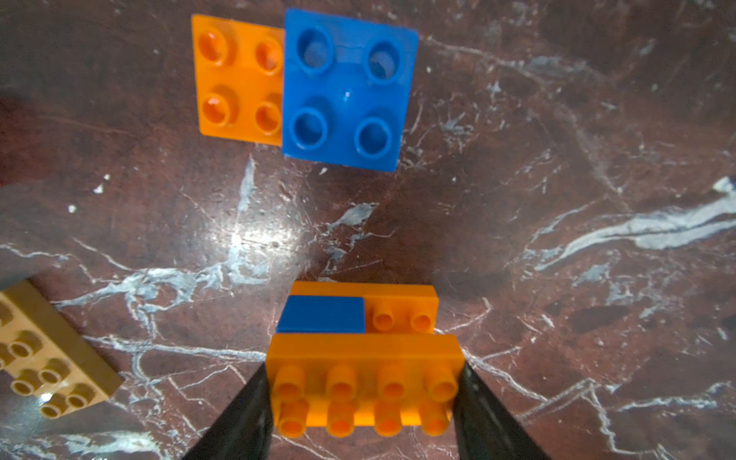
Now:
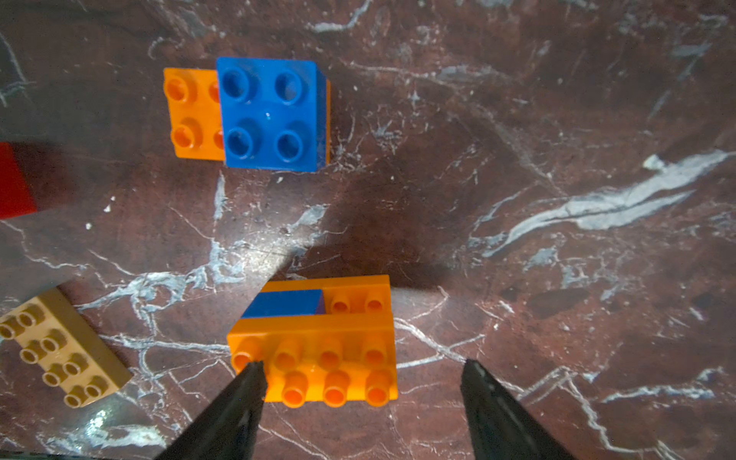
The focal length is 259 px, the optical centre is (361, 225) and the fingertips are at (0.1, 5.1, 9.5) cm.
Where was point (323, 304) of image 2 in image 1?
[366, 316]
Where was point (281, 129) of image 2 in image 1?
[365, 115]
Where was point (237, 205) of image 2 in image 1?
[267, 196]
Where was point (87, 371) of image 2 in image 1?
[69, 378]
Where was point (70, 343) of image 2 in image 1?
[46, 347]
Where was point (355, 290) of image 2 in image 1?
[401, 302]
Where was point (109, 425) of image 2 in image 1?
[92, 432]
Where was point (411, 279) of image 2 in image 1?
[455, 289]
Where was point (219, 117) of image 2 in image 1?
[272, 90]
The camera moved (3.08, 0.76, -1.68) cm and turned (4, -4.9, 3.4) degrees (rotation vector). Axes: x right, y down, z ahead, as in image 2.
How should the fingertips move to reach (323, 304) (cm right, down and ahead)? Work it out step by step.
Same point in image 1: (366, 316)
Lens distortion: small
Corrected for the turn = (366, 316) rotated by (-4, 4.9, -3.4) degrees = (395, 336)
Disparity in x = 395 - 323 = 72 px
Pixels from centre = 395 - 361 = 34 px
Depth = (focal length · move right - pixels from centre · move ahead) / disparity = (259 · 3.08 - 34 · (-1.68)) / 72 = (797.72 - (-57.12)) / 72 = 854.84 / 72 = 11.9 cm
Right of the camera ≈ -1.7 cm
Down from the camera ≈ 3.4 cm
From the fingertips = (right, down, depth) - fingertips = (-1.7, 3.4, 11.9) - (0.1, 5.1, 9.5) = (-1.8, -1.7, 2.4) cm
Between the fingers? no
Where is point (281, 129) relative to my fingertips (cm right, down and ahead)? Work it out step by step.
Same point in image 1: (365, 115)
Lens distortion: small
Corrected for the turn = (365, 115) rotated by (-4, 4.9, -3.4) degrees = (381, 135)
Disparity in x = 381 - 281 = 100 px
Pixels from centre = 381 - 361 = 20 px
Depth = (focal length · move right - pixels from centre · move ahead) / disparity = (259 · 3.08 - 20 · (-1.68)) / 100 = (797.72 - (-33.6)) / 100 = 831.32 / 100 = 8.3 cm
Right of the camera ≈ -2.6 cm
Down from the camera ≈ -2.9 cm
From the fingertips = (right, down, depth) - fingertips = (-2.6, -2.9, 8.3) - (0.1, 5.1, 9.5) = (-2.7, -8.0, -1.2) cm
Between the fingers? no
